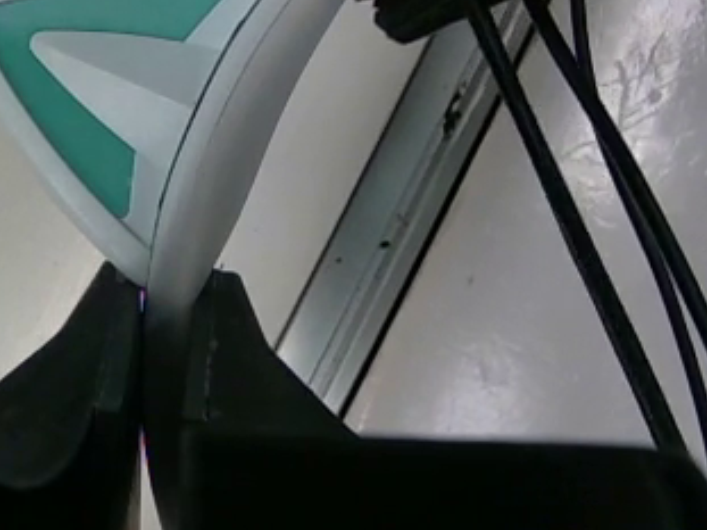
**Question:** Measure how far the surface at (142,346) and the surface at (221,296) are from each other.
**Answer:** 0.8 inches

**Question:** Measure how far the surface at (551,417) and the surface at (223,424) are from each other.
**Answer:** 14.2 inches

**Question:** Measure how far the surface at (680,483) and the surface at (562,415) are from each other.
**Answer:** 15.9 inches

**Question:** What is the depth value of the surface at (551,417)?
**Answer:** 16.8 inches

**Question:** Checking: how far is the surface at (680,483) from my camera right now?
**Answer:** 1.4 inches

**Question:** Compute the depth of the surface at (562,415) in camera coordinates.
**Answer:** 16.8 inches

**Question:** What's the camera's distance to the surface at (221,296)?
**Answer:** 5.0 inches

**Question:** If you measured from the camera, would the surface at (298,242) or the surface at (223,424) be closer?
**Answer:** The surface at (223,424)

